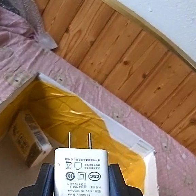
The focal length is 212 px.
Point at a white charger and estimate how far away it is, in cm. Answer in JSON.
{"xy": [82, 190], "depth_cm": 10.6}
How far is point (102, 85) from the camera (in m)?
0.648
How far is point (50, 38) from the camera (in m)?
0.603
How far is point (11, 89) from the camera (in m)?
0.422
